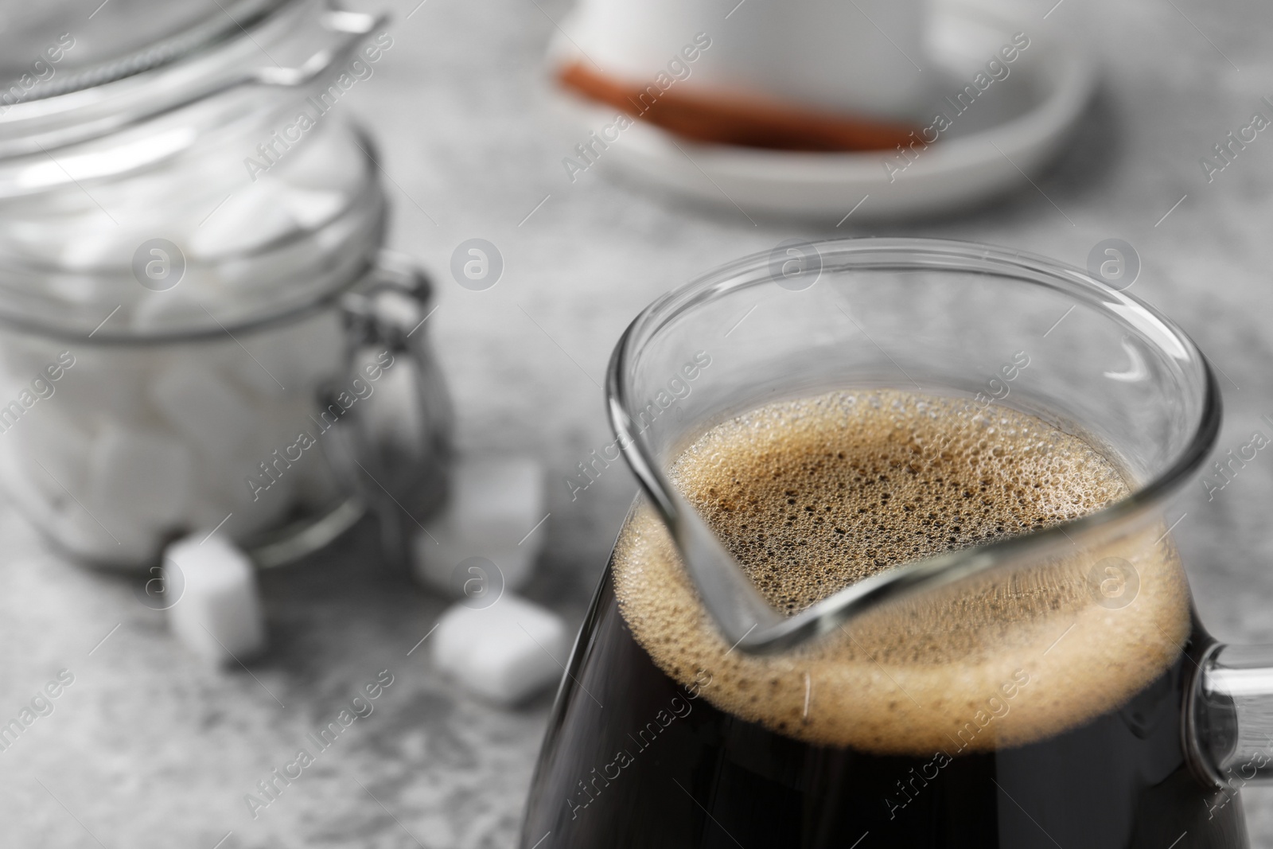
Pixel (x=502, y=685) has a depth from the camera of 0.280 meters.
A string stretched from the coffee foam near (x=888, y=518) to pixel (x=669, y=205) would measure 0.218 meters.
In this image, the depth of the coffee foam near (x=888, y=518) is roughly 0.195 meters.
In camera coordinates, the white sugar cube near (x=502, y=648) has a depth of 0.280 meters.
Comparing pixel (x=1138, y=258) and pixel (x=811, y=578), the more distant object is pixel (x=1138, y=258).
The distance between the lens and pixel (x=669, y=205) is 0.405 meters.
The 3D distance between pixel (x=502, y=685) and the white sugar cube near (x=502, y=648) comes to 0.005 meters.
